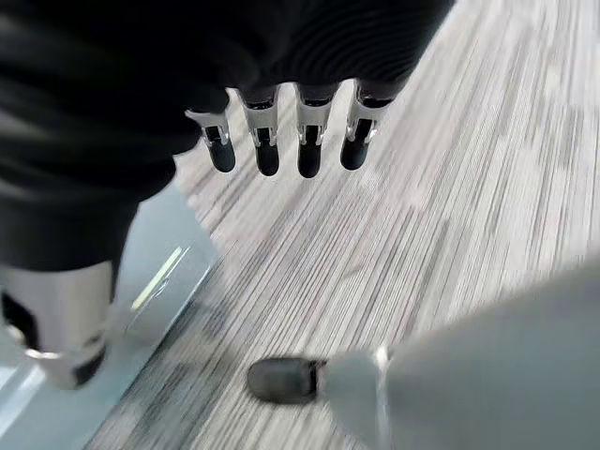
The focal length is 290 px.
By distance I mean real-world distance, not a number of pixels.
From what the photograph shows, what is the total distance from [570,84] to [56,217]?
1.121 m

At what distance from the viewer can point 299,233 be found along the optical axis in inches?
22.15

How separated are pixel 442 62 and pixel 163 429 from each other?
101.1 cm

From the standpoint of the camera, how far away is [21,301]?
0.547 feet

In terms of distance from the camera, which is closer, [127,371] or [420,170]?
[127,371]

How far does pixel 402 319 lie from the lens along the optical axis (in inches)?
19.30

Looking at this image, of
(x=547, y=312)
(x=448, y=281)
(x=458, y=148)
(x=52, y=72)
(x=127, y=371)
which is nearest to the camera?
(x=52, y=72)

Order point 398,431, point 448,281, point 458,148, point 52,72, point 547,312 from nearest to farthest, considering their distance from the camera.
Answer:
point 52,72 → point 547,312 → point 398,431 → point 448,281 → point 458,148

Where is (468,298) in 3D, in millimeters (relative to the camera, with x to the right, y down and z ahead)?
(317, 101, 510)

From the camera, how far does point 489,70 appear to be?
772mm

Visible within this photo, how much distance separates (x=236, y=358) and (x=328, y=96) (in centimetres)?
43.2

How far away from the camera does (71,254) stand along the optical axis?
0.136 metres

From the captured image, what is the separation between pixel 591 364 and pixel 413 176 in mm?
597

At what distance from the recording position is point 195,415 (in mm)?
429

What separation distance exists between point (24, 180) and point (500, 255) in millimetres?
665

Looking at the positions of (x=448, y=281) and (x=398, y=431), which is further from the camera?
(x=448, y=281)

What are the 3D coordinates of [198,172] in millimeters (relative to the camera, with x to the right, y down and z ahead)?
(-182, -141, 625)

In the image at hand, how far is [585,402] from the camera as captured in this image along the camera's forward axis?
0.086m

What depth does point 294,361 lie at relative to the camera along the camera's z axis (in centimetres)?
44.2

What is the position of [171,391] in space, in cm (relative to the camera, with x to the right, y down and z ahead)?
(-16.8, 22.5, 44.2)

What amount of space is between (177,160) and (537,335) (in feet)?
2.153

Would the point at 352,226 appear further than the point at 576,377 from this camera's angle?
Yes

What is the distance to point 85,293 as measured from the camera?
0.562 feet
